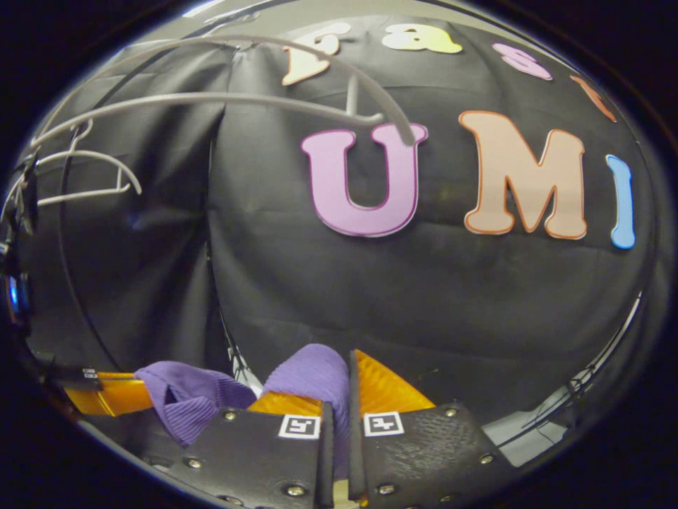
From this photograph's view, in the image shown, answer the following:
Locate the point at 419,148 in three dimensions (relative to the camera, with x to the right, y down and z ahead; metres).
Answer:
(0.172, -0.256, 0.409)

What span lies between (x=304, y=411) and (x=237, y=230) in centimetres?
60.7

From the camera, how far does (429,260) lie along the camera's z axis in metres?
0.450

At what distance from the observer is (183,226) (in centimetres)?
52.8

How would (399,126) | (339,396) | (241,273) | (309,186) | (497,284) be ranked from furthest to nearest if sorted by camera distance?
(241,273) > (309,186) > (497,284) > (399,126) > (339,396)

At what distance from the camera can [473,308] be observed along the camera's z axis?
423 millimetres

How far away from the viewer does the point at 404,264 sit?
471mm

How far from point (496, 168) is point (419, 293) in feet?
1.144

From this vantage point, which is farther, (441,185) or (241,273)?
(241,273)

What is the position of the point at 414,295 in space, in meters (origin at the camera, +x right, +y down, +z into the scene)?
(0.167, 0.103, 0.471)

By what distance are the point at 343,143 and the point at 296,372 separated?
527 millimetres

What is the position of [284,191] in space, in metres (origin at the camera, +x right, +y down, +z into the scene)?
(-0.137, -0.180, 0.539)

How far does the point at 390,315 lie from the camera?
496 millimetres

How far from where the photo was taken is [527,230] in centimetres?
35.4

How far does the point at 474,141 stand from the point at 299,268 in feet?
1.743

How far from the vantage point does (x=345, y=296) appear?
527mm

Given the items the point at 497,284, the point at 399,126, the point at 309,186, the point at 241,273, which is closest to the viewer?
the point at 399,126

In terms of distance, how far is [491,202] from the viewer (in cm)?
36.9

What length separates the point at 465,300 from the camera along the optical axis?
42.9cm

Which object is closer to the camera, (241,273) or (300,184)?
(300,184)

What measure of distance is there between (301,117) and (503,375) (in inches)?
37.96

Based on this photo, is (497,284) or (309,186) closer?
(497,284)

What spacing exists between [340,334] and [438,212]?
40.5 centimetres
